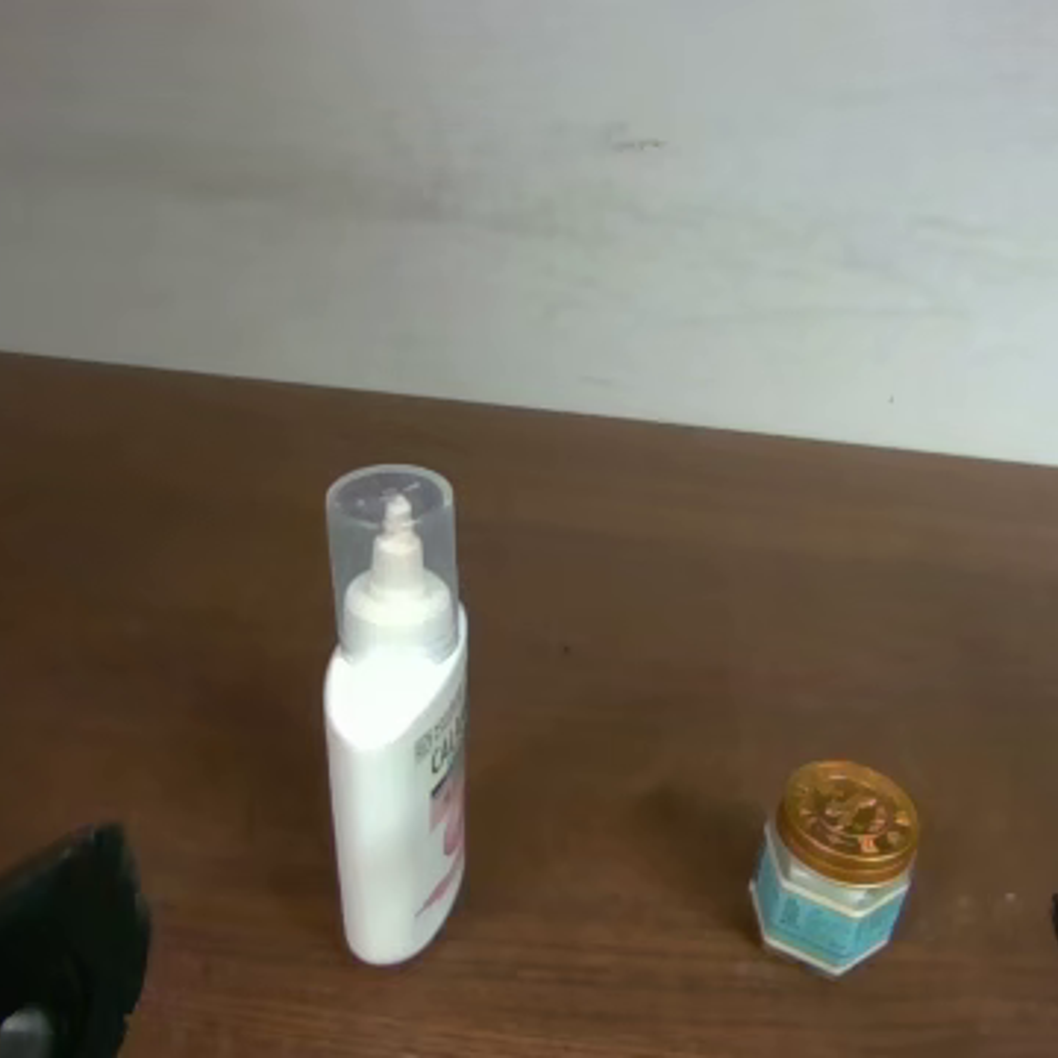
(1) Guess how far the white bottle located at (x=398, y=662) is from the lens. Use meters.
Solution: Close to 0.226 m.
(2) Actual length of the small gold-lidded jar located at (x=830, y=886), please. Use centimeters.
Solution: Maybe 6.0 cm.
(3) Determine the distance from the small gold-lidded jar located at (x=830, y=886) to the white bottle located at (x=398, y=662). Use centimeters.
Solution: Around 13.5 cm, point to point.
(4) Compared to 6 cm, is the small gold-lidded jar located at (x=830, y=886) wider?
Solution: no
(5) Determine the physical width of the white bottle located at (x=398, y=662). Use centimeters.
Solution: Around 3.6 cm, I'd say.
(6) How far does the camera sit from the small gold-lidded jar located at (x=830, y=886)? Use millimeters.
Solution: I'd estimate 264 mm.
